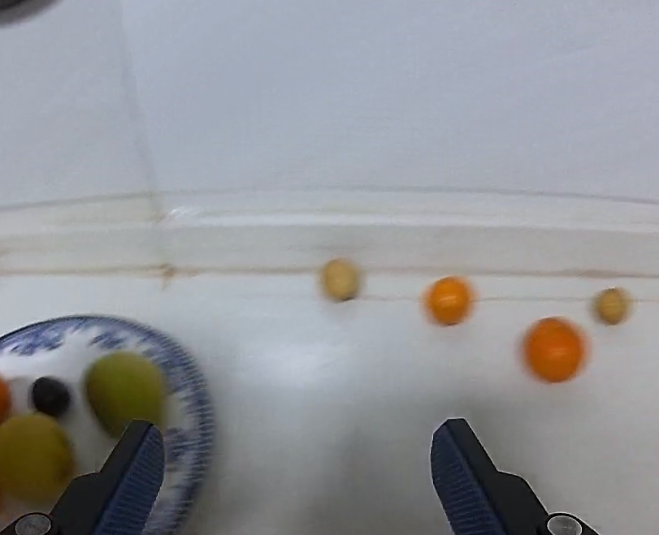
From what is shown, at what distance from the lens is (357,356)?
1.013 ft

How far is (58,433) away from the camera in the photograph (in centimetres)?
22.1

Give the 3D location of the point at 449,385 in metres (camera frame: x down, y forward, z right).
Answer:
(0.069, 0.287, 0.072)

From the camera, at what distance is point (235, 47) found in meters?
0.293

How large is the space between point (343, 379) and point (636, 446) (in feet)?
0.604

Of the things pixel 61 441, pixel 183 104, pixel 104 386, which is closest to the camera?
pixel 61 441

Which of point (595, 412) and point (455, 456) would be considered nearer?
point (455, 456)

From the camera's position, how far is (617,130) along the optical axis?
0.305 metres

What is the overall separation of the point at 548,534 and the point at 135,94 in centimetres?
33.9

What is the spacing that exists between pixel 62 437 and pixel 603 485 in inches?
11.33

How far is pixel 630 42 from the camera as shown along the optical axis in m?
0.266

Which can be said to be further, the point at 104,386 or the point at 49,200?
the point at 49,200

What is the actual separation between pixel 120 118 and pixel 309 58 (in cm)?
14.0

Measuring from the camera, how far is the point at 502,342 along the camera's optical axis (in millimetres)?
313

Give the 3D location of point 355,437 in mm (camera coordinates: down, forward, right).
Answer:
(92, 261, 15)

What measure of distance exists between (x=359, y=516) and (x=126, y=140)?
11.47 inches

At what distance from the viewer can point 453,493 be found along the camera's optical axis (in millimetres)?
99

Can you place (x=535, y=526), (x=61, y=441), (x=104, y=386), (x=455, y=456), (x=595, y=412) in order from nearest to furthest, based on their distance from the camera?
(x=535, y=526), (x=455, y=456), (x=61, y=441), (x=104, y=386), (x=595, y=412)

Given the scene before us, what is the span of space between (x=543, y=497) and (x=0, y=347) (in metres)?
0.363

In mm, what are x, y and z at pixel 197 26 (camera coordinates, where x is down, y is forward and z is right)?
(-154, 284, -81)

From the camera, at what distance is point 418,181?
0.346 m

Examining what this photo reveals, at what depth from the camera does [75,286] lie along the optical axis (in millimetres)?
378

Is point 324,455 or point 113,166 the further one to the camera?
point 113,166
